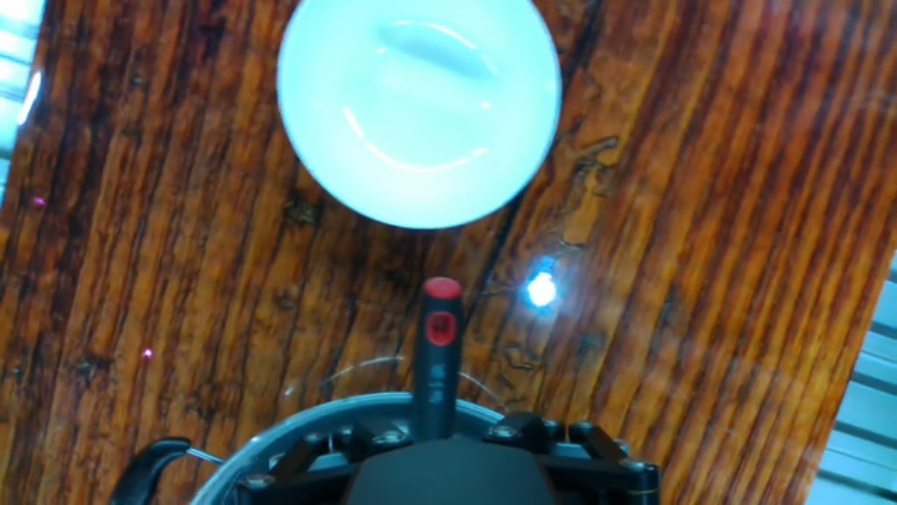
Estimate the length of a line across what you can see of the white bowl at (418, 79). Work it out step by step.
Real size ≈ 15.5 cm
Opposite edges: (282, 114), (558, 114)
Size in the image = 558 - 282 = 276 px
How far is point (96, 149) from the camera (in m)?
0.409
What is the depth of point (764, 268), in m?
0.466
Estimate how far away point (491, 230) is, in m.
0.442
